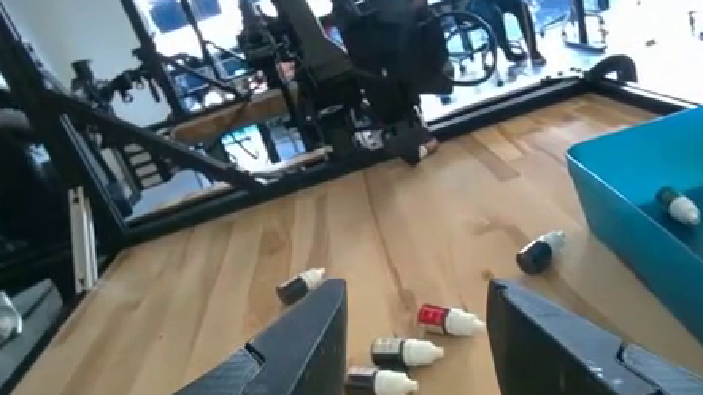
lens-to-pixel (91, 235) distance (m)	0.722
distance pixel (134, 235) to pixel (96, 337) (m)	0.254
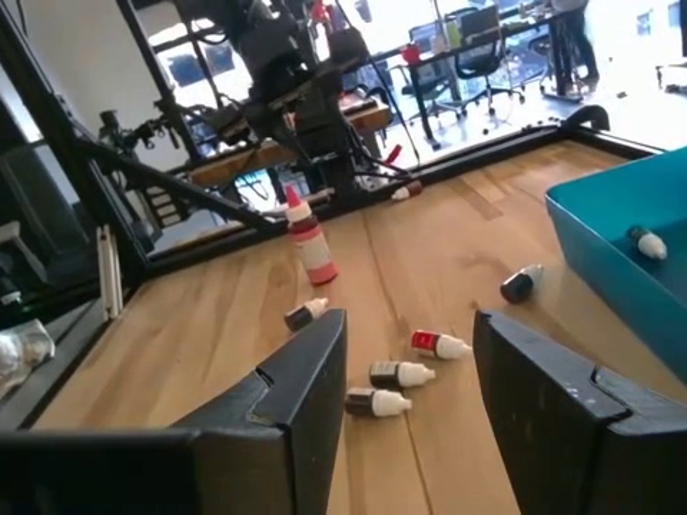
lens-to-pixel (203, 372) distance (m)	0.462
distance pixel (627, 231) to pixel (16, 299) (m)	0.920
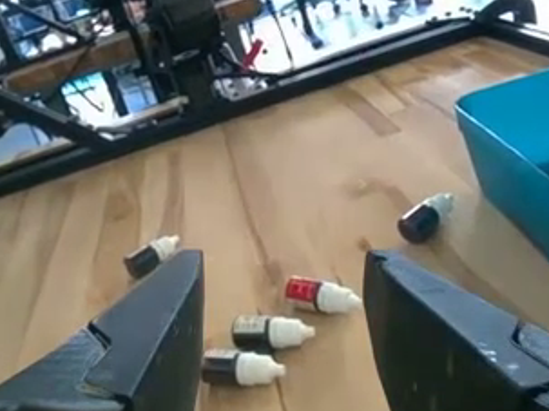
lens-to-pixel (410, 399) distance (m)	0.088
distance pixel (410, 399) to pixel (95, 210) (m)	0.562
